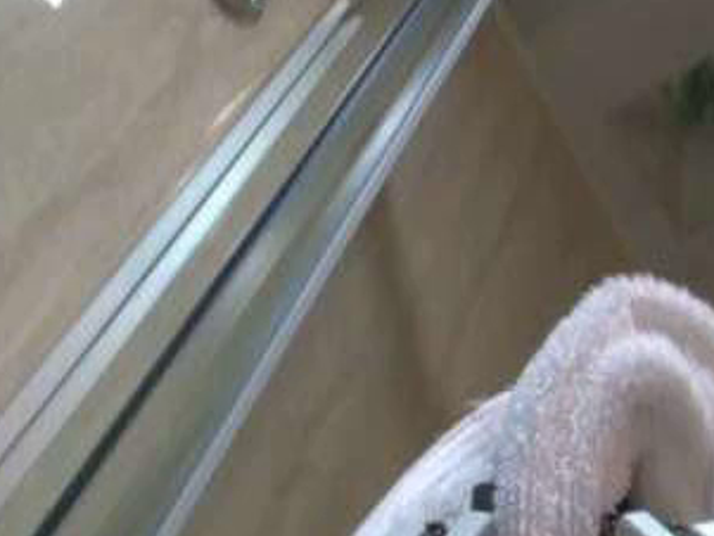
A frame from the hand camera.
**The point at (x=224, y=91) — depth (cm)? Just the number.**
109.1

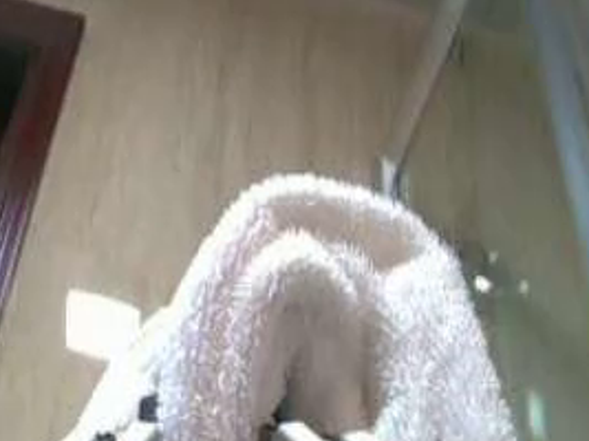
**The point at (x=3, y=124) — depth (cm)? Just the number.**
116.0

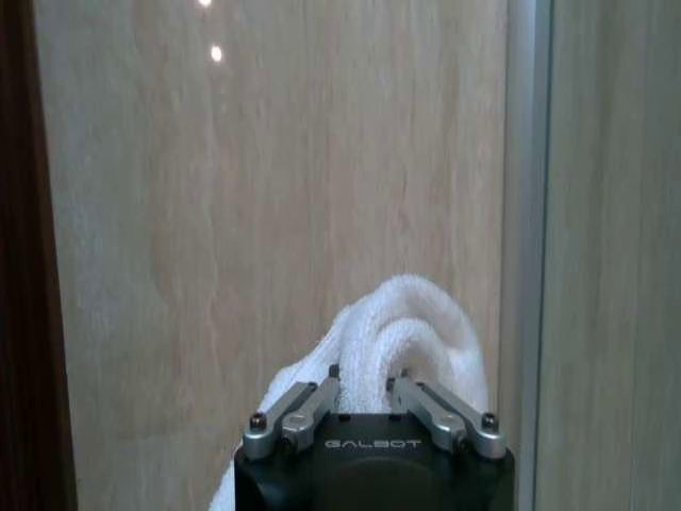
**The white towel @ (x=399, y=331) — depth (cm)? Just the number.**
17.4

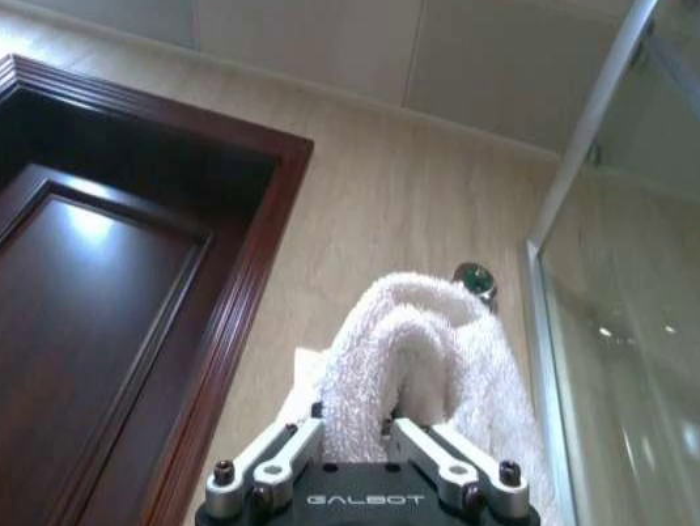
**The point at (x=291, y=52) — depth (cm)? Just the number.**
118.3

